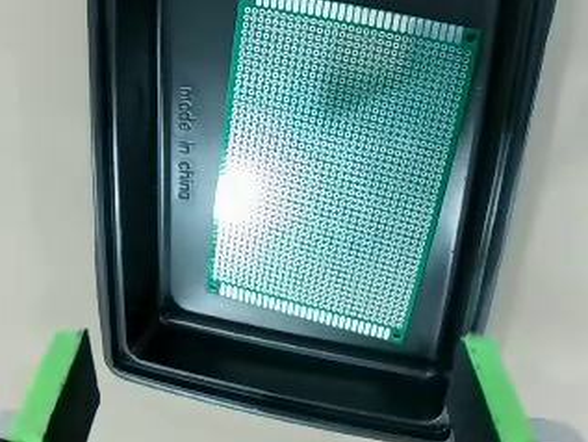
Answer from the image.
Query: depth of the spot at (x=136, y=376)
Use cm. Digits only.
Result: 25.3
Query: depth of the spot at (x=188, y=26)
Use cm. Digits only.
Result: 22.1
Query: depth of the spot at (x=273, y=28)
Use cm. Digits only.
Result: 21.5
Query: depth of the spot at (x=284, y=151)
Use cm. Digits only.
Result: 23.3
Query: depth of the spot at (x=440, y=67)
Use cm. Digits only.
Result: 20.8
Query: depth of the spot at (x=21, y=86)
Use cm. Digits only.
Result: 24.8
